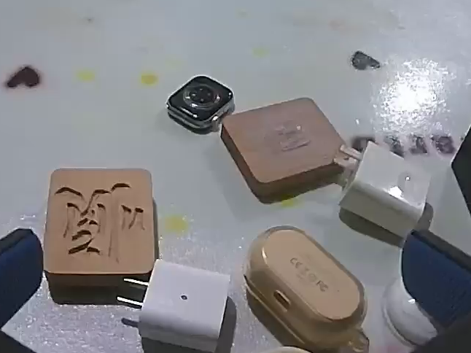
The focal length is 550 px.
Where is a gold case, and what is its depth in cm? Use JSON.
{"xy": [306, 287], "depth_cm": 27.1}
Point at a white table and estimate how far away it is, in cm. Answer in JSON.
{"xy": [5, 28], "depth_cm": 46.7}
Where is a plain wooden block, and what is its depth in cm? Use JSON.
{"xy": [281, 145], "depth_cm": 37.3}
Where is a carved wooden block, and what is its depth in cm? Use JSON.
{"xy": [100, 235], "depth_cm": 30.3}
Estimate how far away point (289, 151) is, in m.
0.371
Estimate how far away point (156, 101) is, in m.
0.418
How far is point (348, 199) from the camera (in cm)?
34.1
